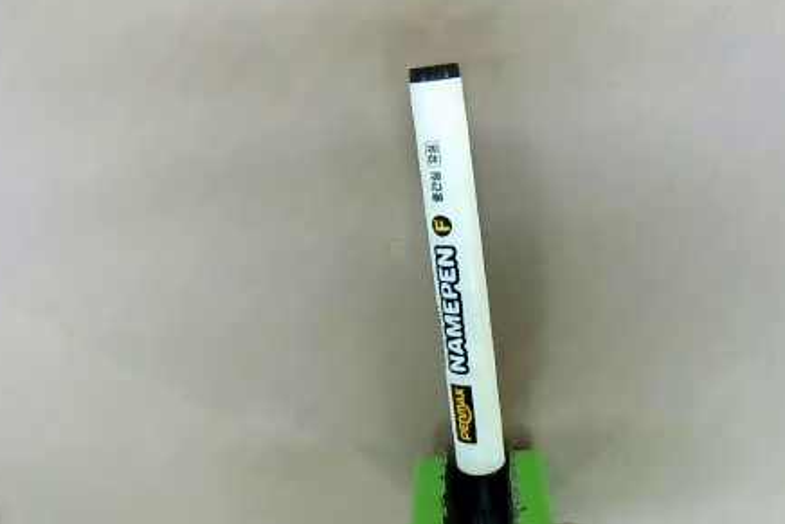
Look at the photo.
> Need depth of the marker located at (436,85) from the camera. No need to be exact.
12 cm
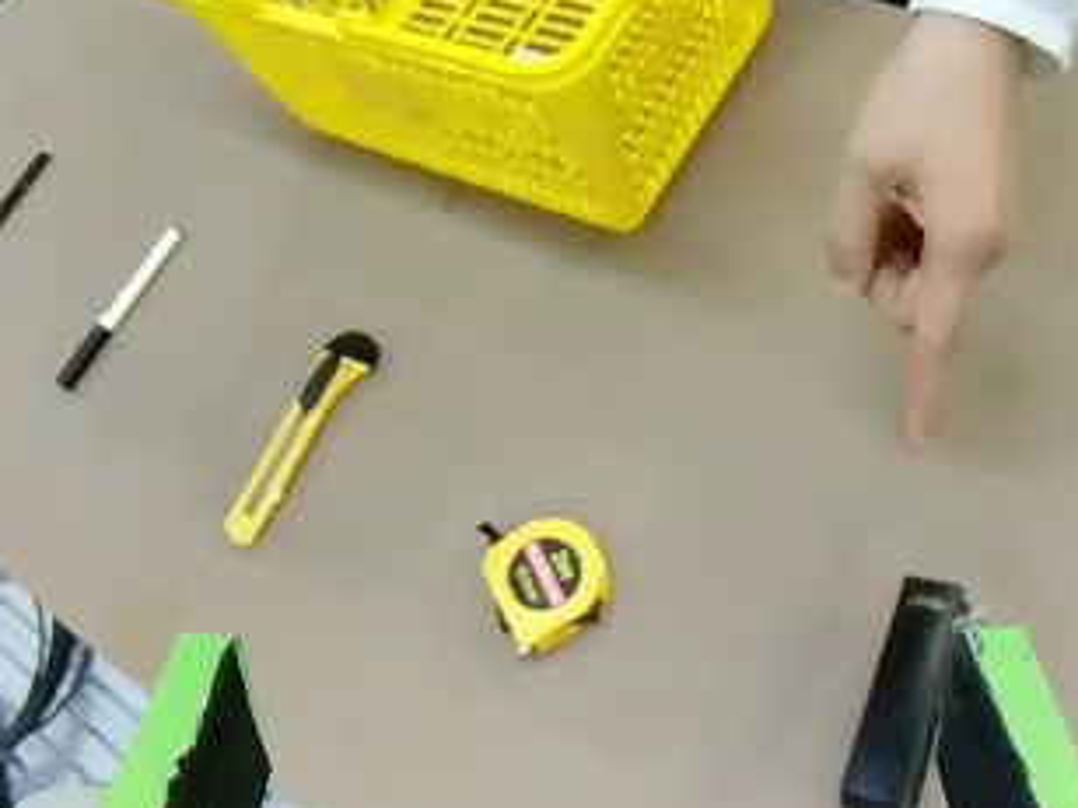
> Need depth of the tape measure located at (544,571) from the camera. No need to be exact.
62 cm
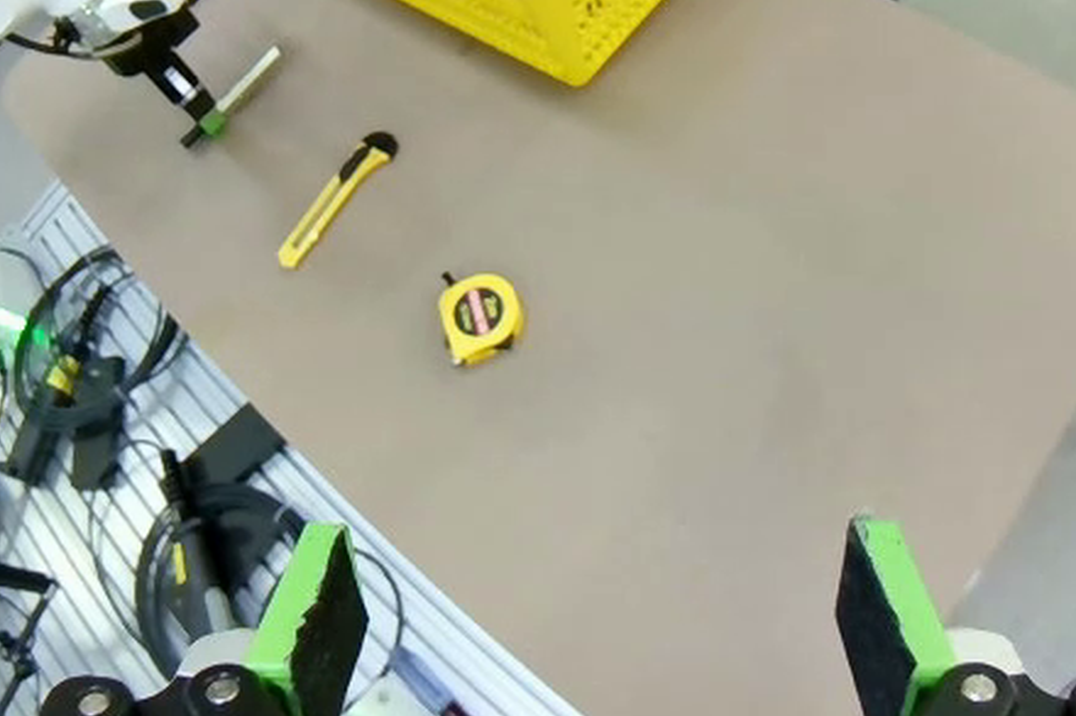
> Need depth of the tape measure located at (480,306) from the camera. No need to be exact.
65 cm
